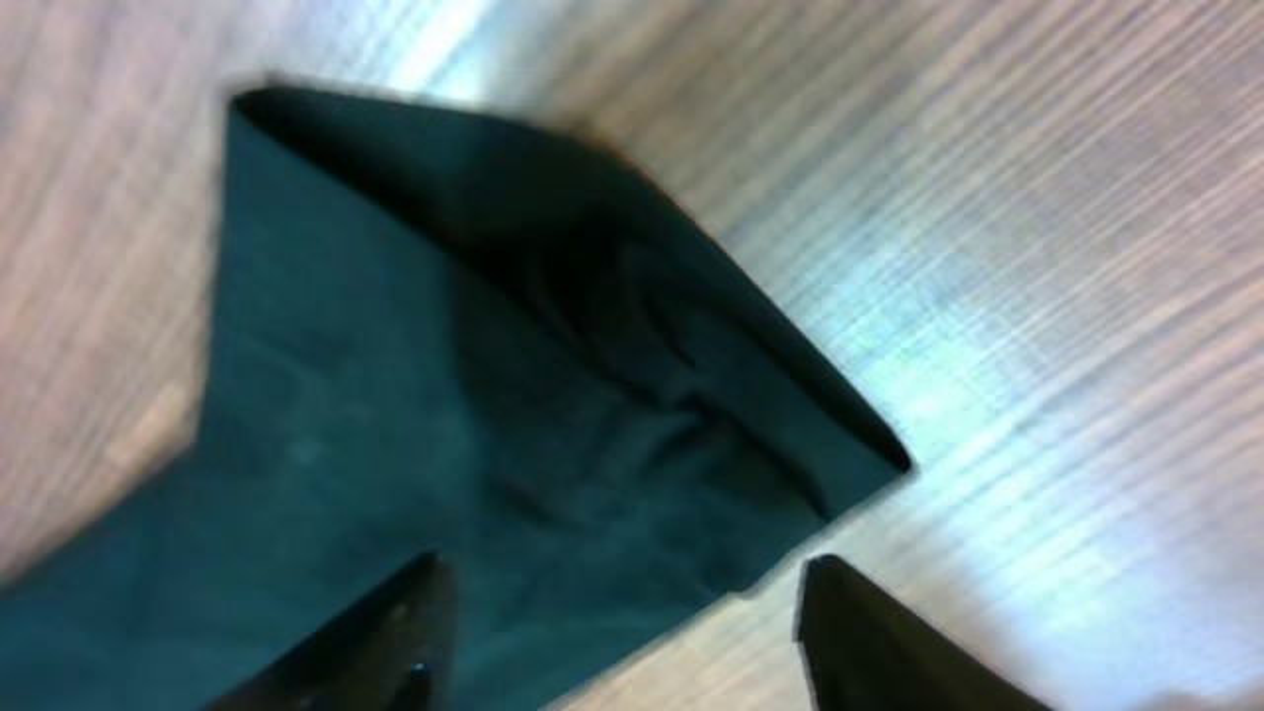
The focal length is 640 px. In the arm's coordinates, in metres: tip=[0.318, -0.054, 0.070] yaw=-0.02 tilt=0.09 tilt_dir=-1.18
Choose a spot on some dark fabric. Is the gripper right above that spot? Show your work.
Dark fabric: at (520, 394)
Spot straight below the gripper: (617, 351)
Gap right in the image ≈ -0.026 m
Gap up in the image ≈ -0.013 m
Image right, in the arm's axes = (cos(yaw), sin(yaw)) = (cos(-0.02), sin(-0.02)) = (1.000, -0.020)
Image up, in the arm's axes = (-sin(yaw), cos(yaw)) = (0.020, 1.000)
Move = gap right × image right + gap up × image up = -0.026 × (1.000, -0.020) + (-0.013) × (0.020, 1.000) = (-0.026, -0.012) m
New position = tip + move = (0.318, -0.054) + (-0.026, -0.012) = (0.292, -0.066) m
Distance to move = √((-0.026)² + (-0.012)²) = 0.029 m
Lined up (within 0.02 m)? 0.029 ≥ 0.02, so no
